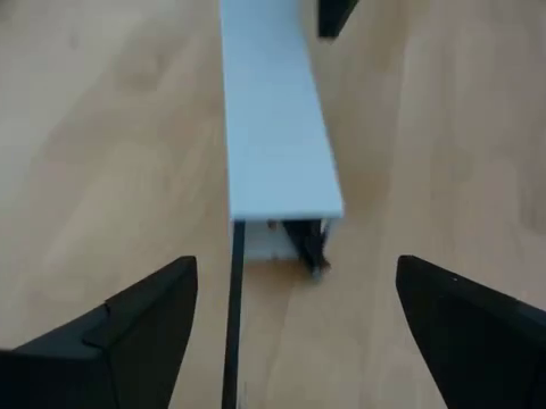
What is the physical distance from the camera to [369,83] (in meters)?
0.27

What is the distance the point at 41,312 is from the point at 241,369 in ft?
0.31

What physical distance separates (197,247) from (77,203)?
0.228 ft

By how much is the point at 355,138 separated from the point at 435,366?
17.3 centimetres

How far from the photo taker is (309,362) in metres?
0.17

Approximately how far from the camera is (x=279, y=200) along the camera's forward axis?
14.7 centimetres

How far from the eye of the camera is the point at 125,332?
63 millimetres

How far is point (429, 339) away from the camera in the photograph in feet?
0.30

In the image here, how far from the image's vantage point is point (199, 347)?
0.544 feet

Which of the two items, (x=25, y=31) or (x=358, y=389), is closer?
(x=358, y=389)

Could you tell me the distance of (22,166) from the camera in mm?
204

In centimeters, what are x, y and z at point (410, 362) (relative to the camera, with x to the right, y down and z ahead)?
(6.3, 7.3, 16.8)

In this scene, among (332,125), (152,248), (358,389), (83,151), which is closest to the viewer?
(358,389)

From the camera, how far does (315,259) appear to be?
18.0 cm

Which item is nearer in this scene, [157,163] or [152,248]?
[152,248]

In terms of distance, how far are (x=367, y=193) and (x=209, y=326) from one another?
0.12 meters

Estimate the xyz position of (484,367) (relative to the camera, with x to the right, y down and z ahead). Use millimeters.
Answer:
(42, 32, 72)
